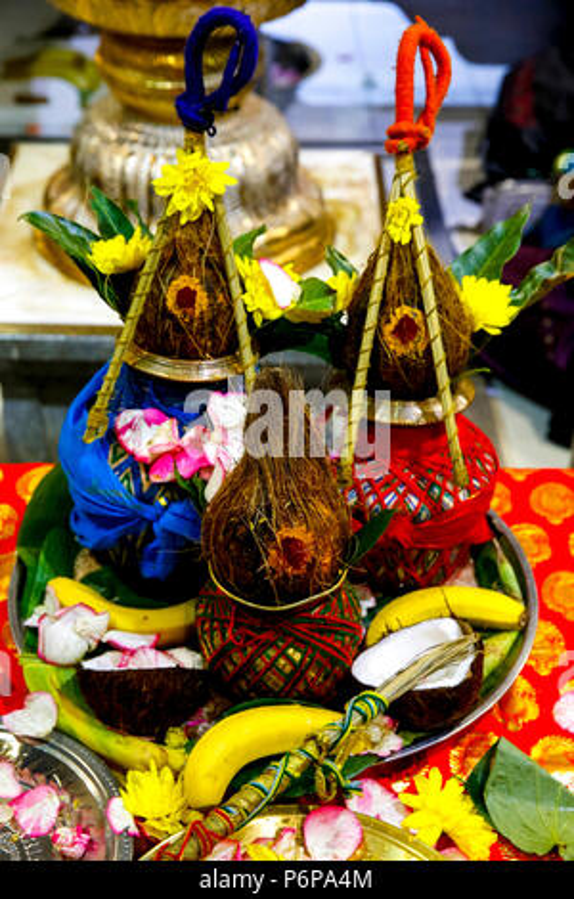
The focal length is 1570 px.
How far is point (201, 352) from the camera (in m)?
1.219
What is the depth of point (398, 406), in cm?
122.9
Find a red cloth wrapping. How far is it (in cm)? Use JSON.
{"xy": [425, 505], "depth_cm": 124.5}
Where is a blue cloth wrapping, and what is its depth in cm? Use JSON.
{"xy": [108, 488], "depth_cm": 124.1}
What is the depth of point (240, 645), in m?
1.159
